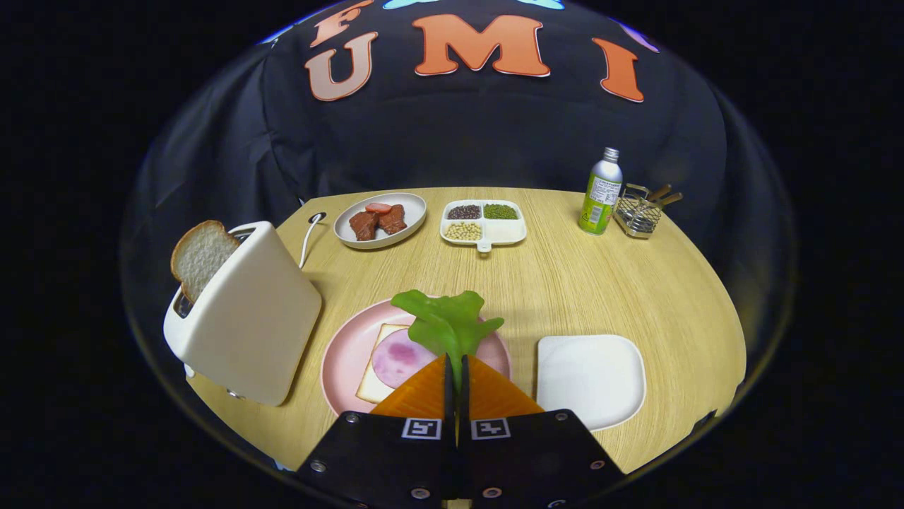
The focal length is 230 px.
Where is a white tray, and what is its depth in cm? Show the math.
Position in the image: (503, 232)
Endpoints: (440, 224), (525, 227)
Size in the image = √((525 - 440)² + (227 - 224)²) = 85 px
True size ≈ 15.8 cm
Distance = focal length · true size / size in the image = 230 · 15.8 / 85 = 42.8 cm
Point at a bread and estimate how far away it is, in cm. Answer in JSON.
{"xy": [375, 389], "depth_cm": 18.1}
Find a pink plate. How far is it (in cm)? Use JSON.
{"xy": [349, 347], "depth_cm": 22.9}
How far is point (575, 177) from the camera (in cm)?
58.0
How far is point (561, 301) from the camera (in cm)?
28.7
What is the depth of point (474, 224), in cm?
41.9
